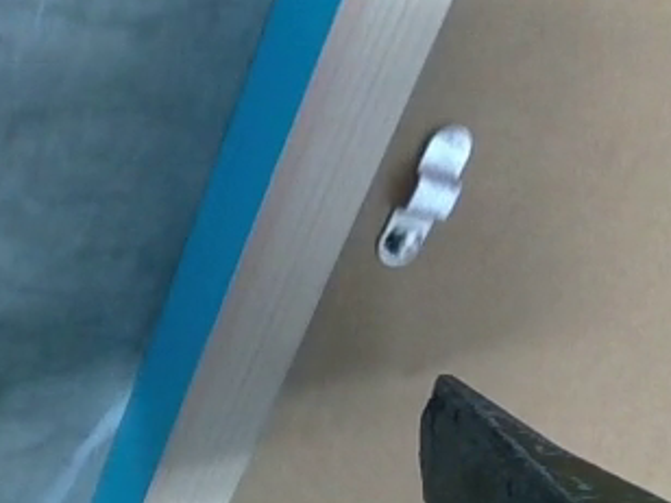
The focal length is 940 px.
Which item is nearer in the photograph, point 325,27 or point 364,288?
point 325,27

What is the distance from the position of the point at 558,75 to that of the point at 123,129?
0.07 meters

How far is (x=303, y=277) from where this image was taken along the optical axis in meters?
0.15

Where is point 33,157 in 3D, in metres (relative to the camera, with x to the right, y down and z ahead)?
(-0.044, -0.013, 0.132)

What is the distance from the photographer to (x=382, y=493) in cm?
18.9

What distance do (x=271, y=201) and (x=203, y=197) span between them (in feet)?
0.04

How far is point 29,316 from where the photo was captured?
0.14 m

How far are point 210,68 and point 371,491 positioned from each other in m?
0.09

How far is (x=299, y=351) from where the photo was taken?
0.535 feet

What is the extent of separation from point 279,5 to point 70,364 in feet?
0.22

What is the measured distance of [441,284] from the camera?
16.8cm

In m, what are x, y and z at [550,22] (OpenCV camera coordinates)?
(0.032, -0.035, 0.150)

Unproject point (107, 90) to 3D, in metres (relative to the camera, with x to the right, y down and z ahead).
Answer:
(-0.032, -0.023, 0.131)

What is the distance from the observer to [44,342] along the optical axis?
14.7 cm

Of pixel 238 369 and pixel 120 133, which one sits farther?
pixel 238 369

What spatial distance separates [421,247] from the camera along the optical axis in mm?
162

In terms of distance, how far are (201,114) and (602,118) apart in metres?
0.07

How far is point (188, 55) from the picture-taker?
13.3 cm

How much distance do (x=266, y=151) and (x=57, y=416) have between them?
59 millimetres

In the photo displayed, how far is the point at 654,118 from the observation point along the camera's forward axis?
0.16 m
